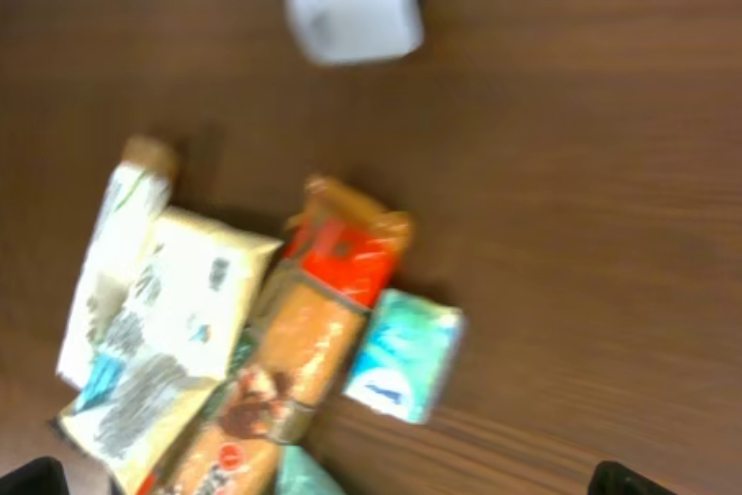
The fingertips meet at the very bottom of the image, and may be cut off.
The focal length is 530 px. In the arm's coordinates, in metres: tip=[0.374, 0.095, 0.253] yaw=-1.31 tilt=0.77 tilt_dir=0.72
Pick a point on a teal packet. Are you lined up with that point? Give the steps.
Teal packet: pixel (403, 359)
Going straight down, the gripper lands at: (493, 447)
Offset right in the image ≈ -0.047 m
Offset up in the image ≈ 0.053 m
Image right, in the arm's axes = (cos(yaw), sin(yaw)) = (cos(-1.31), sin(-1.31)) = (0.258, -0.966)
Image up, in the arm's axes = (-sin(yaw), cos(yaw)) = (0.966, 0.258)
Move = offset right × image right + offset up × image up = -0.047 × (0.258, -0.966) + 0.053 × (0.966, 0.258) = (0.039, 0.059) m
New position = tip + move = (0.374, 0.095) + (0.039, 0.059) = (0.413, 0.154) m
Length of the move = √(0.039² + 0.059²) = 0.071 m
Lined up (within 0.02 m)? 0.071 ≥ 0.02, so no
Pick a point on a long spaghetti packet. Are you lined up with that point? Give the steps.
Long spaghetti packet: pixel (326, 281)
Going straight down, the gripper lands at: (493, 447)
Offset right in the image ≈ -0.096 m
Offset up in the image ≈ 0.106 m
Image right, in the arm's axes = (cos(yaw), sin(yaw)) = (cos(-1.31), sin(-1.31)) = (0.258, -0.966)
Image up, in the arm's axes = (-sin(yaw), cos(yaw)) = (0.966, 0.258)
Move = offset right × image right + offset up × image up = -0.096 × (0.258, -0.966) + 0.106 × (0.966, 0.258) = (0.078, 0.120) m
New position = tip + move = (0.374, 0.095) + (0.078, 0.120) = (0.452, 0.215) m
Length of the move = √(0.078² + 0.120²) = 0.143 m
Lined up (within 0.02 m)? 0.143 ≥ 0.02, so no
